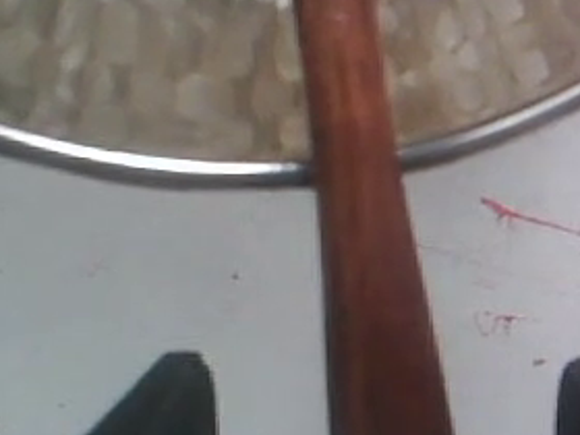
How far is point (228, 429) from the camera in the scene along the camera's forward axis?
0.206 m

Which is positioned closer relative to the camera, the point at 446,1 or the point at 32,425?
the point at 446,1

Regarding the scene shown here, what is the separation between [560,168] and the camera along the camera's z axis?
0.606 ft

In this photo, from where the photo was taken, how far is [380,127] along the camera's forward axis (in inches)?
4.00

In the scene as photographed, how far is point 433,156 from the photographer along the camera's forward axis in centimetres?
10.6

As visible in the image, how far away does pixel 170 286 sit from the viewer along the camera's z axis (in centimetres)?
18.9

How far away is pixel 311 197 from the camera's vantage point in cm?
18.4

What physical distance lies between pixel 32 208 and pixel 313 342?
0.058 meters

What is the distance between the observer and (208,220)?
0.603ft

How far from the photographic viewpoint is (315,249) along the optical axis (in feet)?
0.618

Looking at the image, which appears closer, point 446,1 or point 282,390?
point 446,1

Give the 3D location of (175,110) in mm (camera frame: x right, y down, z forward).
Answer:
(-12, -11, 108)

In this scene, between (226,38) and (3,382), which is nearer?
(226,38)

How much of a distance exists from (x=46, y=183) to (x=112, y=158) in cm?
8.1

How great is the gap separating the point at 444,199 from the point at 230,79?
0.081 m

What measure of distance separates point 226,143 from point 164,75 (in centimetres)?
1.3

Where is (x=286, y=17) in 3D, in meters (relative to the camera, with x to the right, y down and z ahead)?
(0.000, -0.024, 0.122)

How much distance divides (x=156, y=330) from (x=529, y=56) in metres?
0.105

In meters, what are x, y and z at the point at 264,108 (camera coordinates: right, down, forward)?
(-0.003, -0.012, 0.110)

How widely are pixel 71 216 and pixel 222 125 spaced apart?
8.1 cm

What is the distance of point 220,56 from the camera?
116 mm
